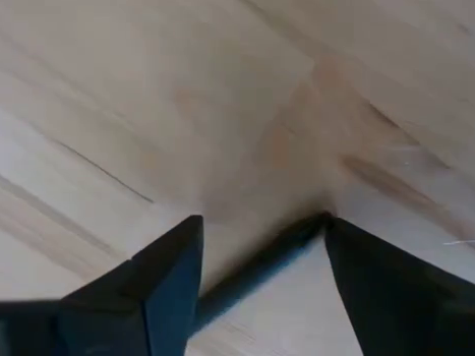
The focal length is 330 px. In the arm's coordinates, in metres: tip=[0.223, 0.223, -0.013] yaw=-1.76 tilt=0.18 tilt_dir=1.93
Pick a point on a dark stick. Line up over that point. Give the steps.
Dark stick: at (255, 280)
Going straight down, the gripper lands at: (270, 222)
Error right in the picture ~ -0.004 m
Error up in the picture ~ -0.023 m
Picture right, in the arm's axes = (cos(yaw), sin(yaw)) = (cos(-1.76), sin(-1.76)) = (-0.188, -0.982)
Picture up, in the arm's axes = (-sin(yaw), cos(yaw)) = (0.982, -0.188)
Move = error right * picture right + error up * picture up = -0.004 * (-0.188, -0.982) + (-0.023) * (0.982, -0.188) = (-0.022, 0.008) m
New position = tip + move = (0.223, 0.223) + (-0.022, 0.008) = (0.201, 0.231) m
Length of the move = sqrt((-0.022)**2 + 0.008**2) = 0.023 m
Lined up before moving (within 0.02 m)? 0.023 >= 0.02, so no
